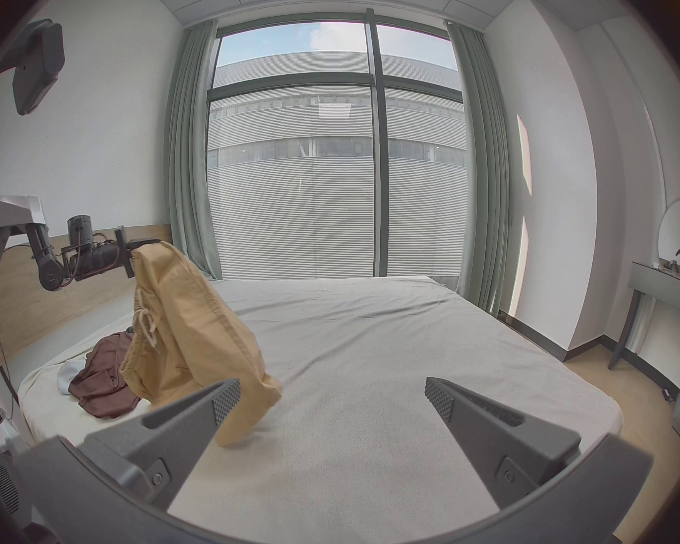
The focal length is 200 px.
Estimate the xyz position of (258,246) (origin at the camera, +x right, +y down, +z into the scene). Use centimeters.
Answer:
(-65.2, -20.5, 152.9)

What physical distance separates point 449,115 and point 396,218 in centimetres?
108.7

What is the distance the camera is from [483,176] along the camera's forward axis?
4.233 ft

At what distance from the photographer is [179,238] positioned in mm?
1225

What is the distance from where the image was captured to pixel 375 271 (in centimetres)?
159.3

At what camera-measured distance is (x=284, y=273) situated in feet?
5.21

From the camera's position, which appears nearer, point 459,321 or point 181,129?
point 459,321

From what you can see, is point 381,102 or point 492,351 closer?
point 492,351

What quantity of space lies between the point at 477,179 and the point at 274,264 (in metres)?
1.76

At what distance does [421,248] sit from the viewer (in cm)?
151.9

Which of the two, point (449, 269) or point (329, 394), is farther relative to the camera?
point (449, 269)

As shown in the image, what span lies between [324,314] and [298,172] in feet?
3.78

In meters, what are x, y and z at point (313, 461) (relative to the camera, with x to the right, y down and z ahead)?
(-0.044, 0.332, 0.262)

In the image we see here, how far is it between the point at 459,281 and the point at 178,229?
7.423 ft

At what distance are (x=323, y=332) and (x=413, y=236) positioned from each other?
112.2 centimetres

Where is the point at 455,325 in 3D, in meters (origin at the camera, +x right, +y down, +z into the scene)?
(0.480, 0.216, 0.740)

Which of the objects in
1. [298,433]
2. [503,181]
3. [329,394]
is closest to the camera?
[298,433]

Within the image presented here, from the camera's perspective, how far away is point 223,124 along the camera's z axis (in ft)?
4.22

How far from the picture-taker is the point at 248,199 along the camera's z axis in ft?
4.76

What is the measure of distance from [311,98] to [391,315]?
1.74m

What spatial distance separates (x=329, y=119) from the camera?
4.508 ft

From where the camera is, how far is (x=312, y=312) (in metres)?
0.88

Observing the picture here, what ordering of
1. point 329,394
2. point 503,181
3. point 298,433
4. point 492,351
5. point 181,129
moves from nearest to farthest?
point 298,433
point 329,394
point 492,351
point 181,129
point 503,181
